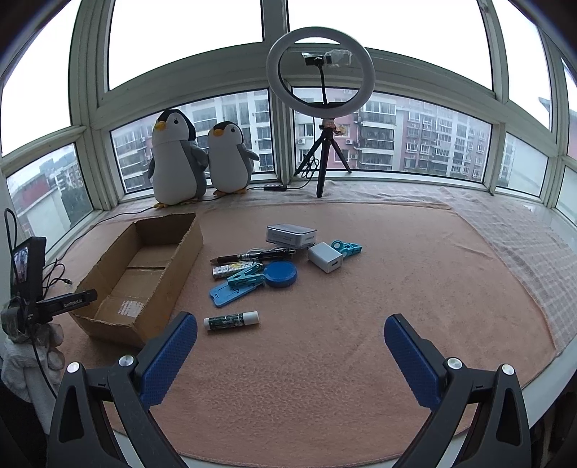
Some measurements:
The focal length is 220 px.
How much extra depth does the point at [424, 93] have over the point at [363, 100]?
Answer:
2.6 inches
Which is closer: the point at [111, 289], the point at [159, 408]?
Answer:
the point at [159, 408]
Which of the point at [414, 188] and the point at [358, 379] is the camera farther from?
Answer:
the point at [414, 188]
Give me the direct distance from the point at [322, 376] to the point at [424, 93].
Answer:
31.6 inches
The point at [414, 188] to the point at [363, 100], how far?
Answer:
14.3 inches
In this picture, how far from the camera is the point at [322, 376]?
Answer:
8.2 inches
